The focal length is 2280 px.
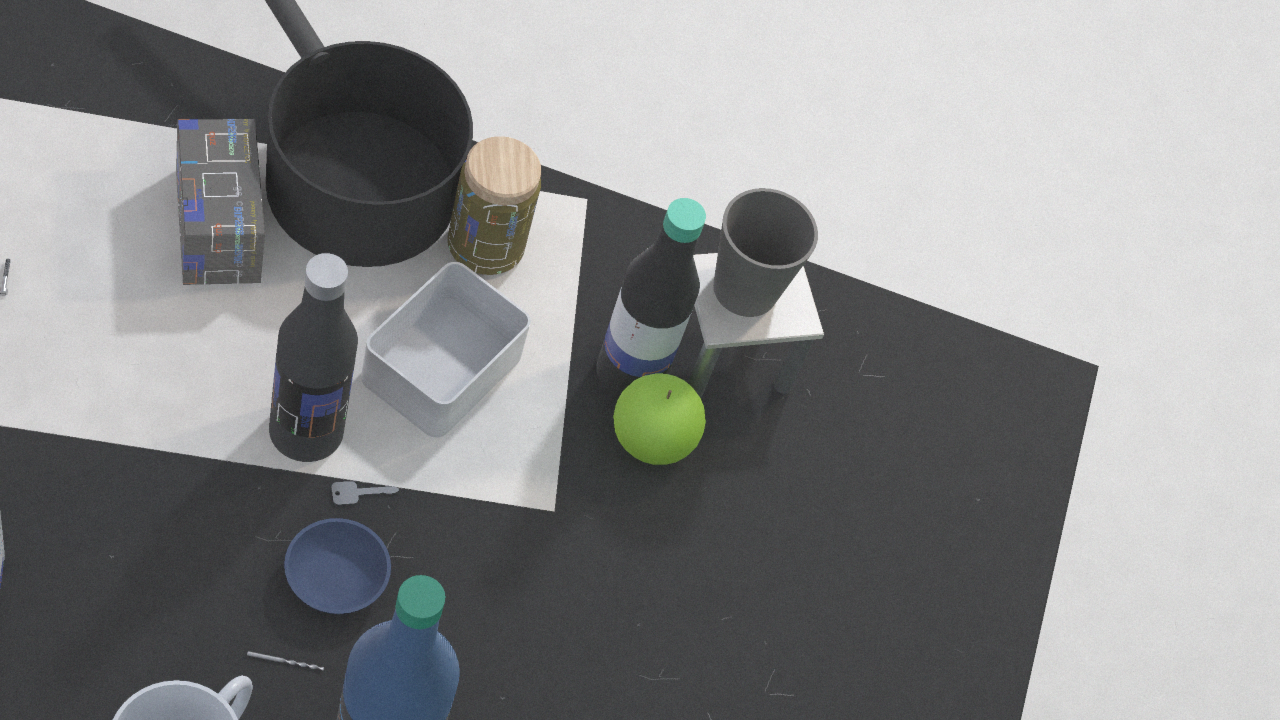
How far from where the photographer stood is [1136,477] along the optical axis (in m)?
2.939

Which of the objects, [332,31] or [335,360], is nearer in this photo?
[335,360]

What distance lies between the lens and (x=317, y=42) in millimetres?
1928

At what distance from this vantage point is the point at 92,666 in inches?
67.00

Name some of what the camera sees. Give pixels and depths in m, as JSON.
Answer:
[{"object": "bowl", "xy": [337, 566], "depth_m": 1.778}]

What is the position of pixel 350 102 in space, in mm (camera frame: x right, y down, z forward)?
(-253, -225, 1999)

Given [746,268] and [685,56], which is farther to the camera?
[685,56]

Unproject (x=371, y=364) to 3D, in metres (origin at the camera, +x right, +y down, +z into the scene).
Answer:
(-0.216, 0.004, 1.839)

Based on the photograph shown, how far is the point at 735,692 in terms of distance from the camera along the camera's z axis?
179.0 cm

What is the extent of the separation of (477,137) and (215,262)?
118.8cm

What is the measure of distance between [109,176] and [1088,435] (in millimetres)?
1477

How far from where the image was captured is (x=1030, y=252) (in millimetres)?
3101

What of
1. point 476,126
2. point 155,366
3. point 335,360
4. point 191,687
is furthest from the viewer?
point 476,126

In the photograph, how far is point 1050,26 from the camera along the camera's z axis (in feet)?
10.925

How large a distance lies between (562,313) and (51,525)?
0.462 m

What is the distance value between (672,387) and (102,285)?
47.6cm

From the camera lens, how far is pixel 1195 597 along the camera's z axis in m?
2.860

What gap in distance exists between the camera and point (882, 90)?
10.513 feet
